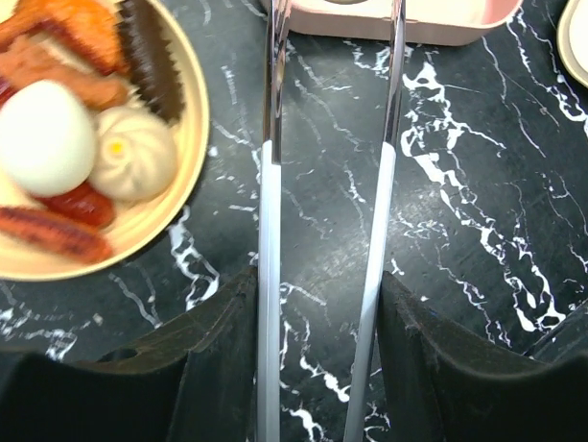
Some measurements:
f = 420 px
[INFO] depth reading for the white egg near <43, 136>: 9 inches
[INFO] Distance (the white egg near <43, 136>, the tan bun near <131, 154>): 2 inches
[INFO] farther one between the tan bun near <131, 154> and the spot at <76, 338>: the spot at <76, 338>
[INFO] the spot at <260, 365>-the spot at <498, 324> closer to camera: the spot at <260, 365>
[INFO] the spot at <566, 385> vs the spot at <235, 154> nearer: the spot at <566, 385>
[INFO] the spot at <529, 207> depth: 13 inches
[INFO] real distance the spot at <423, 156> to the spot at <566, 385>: 12 inches
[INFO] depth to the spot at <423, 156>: 13 inches
